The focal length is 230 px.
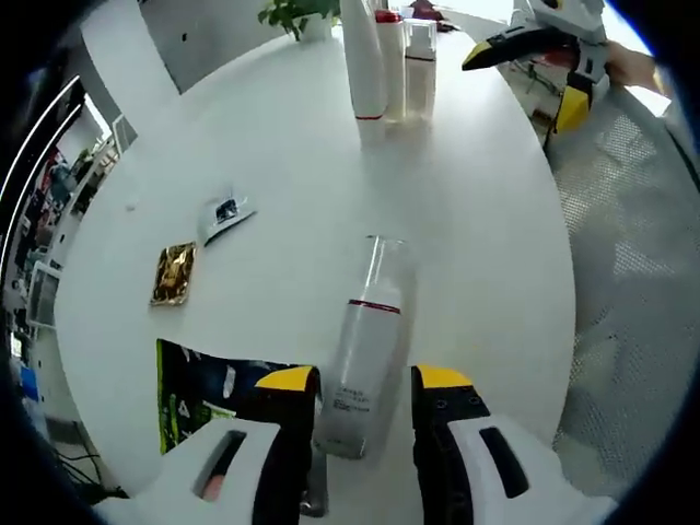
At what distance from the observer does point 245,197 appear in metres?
0.199

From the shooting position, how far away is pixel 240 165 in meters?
0.224

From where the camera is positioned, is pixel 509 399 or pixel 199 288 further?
pixel 199 288

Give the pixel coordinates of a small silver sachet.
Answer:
(224, 211)

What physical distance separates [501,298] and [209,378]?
21.4 centimetres

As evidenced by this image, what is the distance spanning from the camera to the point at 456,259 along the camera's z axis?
0.488 feet

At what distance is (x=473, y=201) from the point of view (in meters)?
0.167

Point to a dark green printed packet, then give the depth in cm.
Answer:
[213,388], 12.5 cm

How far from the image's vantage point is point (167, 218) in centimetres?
21.2

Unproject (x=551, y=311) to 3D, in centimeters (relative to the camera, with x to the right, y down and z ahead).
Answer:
(14.5, 3.6, 12.2)

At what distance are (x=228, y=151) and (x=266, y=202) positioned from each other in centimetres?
13.8

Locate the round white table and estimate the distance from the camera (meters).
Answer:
[470, 218], 0.161 meters

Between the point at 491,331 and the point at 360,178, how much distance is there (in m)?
0.156

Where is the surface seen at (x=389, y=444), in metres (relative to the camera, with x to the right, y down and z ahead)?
(0.021, 0.107, 0.105)

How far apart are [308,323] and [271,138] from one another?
0.733 feet

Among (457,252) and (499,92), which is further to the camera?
(499,92)

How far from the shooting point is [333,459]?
4.07 inches

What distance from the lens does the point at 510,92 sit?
264mm

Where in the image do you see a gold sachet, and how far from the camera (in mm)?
(172,273), 174 mm

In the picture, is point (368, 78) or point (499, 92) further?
point (499, 92)

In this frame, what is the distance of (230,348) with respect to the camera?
14.0 centimetres
